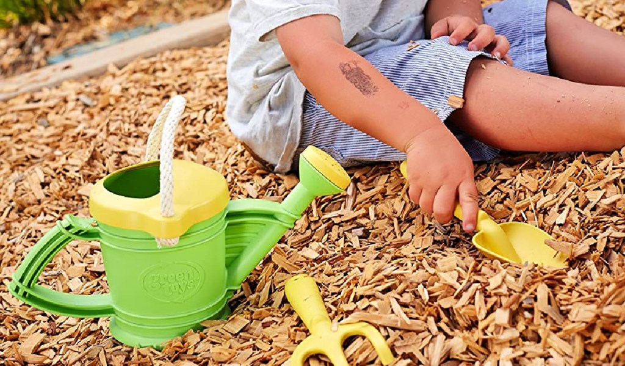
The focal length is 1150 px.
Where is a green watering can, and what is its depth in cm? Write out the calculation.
Location: (171, 239)
Edge pixels: (24, 302), (339, 166)
Apparent size = √((339 − 24)² + (302 − 166)²) = 343 px
True size ≈ 27.7 cm
Depth = focal length × true size / apparent size = 1150 × 27.7 / 343 = 92.9 cm
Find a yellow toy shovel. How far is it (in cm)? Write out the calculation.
Location: (511, 240)
Edge pixels: (399, 168), (566, 265)
Apparent size = √((566 − 399)² + (265 − 168)²) = 193 px
True size ≈ 15.8 cm
Depth = focal length × true size / apparent size = 1150 × 15.8 / 193 = 94.1 cm
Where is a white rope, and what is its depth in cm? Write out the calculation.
Location: (166, 155)
Edge pixels: (162, 245), (173, 98)
Apparent size = √((173 − 162)² + (245 − 98)²) = 147 px
True size ≈ 11.5 cm
Depth = focal length × true size / apparent size = 1150 × 11.5 / 147 = 90.0 cm
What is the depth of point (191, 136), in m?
1.298
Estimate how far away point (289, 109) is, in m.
1.121
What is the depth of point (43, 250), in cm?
93.0
